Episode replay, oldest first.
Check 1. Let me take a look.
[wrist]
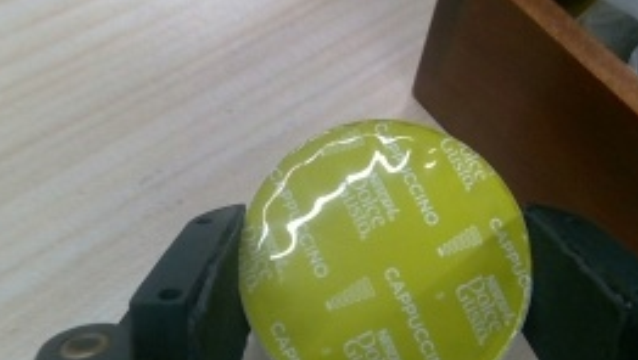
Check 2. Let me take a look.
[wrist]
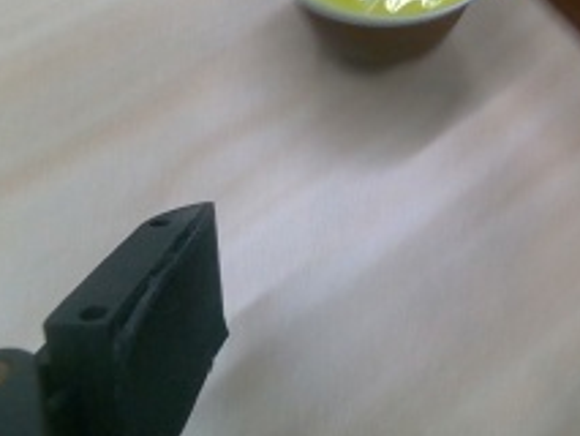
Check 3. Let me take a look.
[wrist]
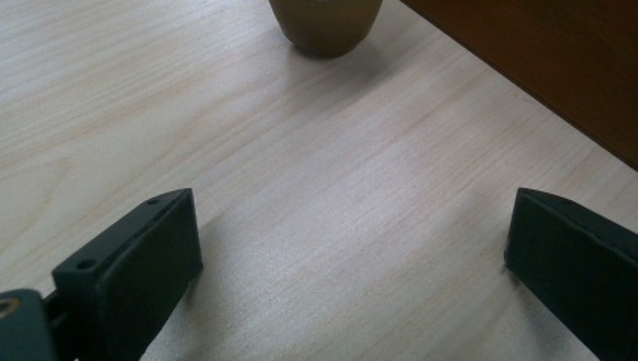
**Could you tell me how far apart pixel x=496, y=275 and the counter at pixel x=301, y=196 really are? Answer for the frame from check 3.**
6.6cm

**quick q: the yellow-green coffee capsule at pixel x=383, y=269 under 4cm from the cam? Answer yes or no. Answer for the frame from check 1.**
No

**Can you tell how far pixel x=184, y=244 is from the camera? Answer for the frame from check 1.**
8.3cm

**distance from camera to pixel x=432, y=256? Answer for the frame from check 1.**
8.2cm

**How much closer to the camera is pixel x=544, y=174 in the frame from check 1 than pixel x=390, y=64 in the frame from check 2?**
2.8cm

